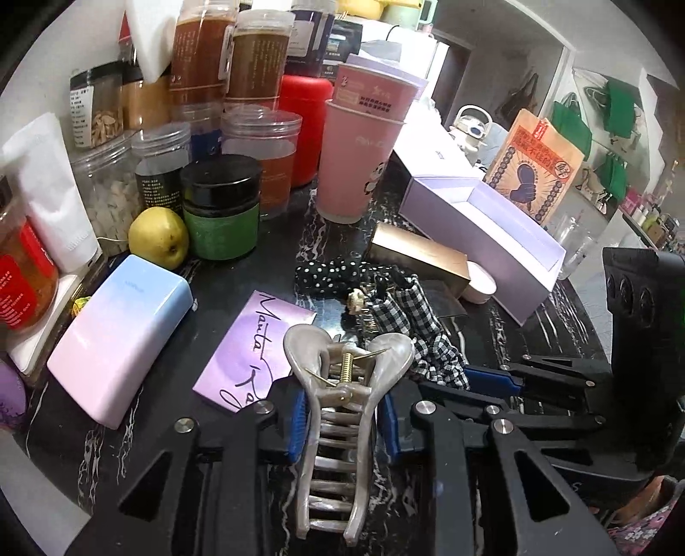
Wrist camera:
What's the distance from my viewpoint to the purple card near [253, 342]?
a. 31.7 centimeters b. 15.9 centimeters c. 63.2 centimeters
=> b
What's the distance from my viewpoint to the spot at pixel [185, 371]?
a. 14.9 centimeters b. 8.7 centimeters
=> a
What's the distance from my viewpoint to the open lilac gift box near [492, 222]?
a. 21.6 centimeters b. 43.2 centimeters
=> b
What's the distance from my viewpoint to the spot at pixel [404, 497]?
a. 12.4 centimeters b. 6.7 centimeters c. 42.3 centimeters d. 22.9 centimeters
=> a
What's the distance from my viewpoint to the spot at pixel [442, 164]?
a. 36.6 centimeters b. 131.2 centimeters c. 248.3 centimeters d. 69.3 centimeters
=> a
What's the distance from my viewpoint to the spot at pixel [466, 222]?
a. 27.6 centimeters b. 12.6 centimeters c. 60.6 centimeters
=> a
